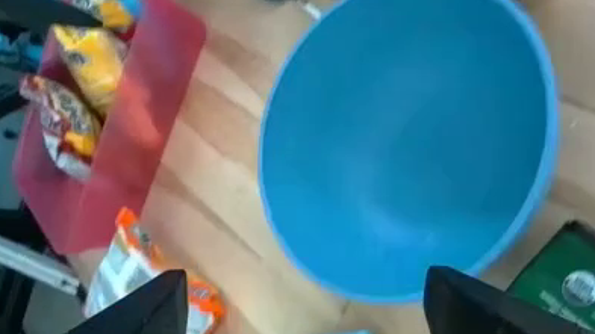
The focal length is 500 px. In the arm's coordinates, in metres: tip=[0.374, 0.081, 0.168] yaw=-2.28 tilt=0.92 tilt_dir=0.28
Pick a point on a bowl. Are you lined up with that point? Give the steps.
Bowl: at (408, 130)
Going straight down, the gripper lands at: (552, 276)
Error right in the image ≈ -0.076 m
Error up in the image ≈ 0.078 m
Image right, in the arm's axes = (cos(yaw), sin(yaw)) = (cos(-2.28), sin(-2.28)) = (-0.651, -0.759)
Image up, in the arm's axes = (-sin(yaw), cos(yaw)) = (0.759, -0.651)
Move = error right × image right + error up × image up = -0.076 × (-0.651, -0.759) + 0.078 × (0.759, -0.651) = (0.109, 0.007) m
New position = tip + move = (0.374, 0.081) + (0.109, 0.007) = (0.483, 0.088) m
Length of the move = √(0.109² + 0.007²) = 0.109 m
Lined up (within 0.02 m)? 0.109 ≥ 0.02, so no
